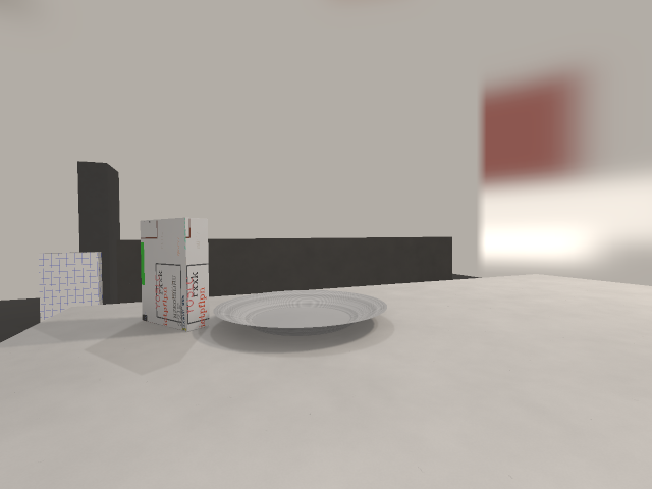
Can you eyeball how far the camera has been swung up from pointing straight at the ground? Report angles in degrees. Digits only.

89

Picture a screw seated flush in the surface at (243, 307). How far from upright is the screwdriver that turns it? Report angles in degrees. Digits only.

22

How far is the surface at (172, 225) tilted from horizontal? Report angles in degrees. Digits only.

90

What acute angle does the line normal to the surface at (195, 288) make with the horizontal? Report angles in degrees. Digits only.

0

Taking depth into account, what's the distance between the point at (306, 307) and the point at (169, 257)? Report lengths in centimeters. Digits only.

20

